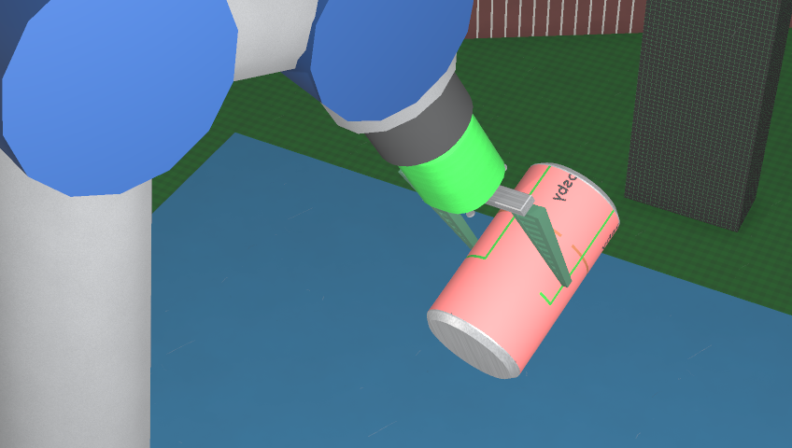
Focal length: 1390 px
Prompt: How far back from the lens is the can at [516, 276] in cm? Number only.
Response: 80.7

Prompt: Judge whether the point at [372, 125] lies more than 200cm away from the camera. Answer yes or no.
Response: no

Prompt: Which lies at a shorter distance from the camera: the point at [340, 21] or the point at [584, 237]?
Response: point at [340, 21]

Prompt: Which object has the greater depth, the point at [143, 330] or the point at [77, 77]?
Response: point at [143, 330]

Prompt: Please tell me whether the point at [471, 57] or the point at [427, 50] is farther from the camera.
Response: point at [471, 57]

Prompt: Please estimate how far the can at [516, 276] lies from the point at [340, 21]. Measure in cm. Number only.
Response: 24.5

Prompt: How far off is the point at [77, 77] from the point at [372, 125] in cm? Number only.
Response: 23.3

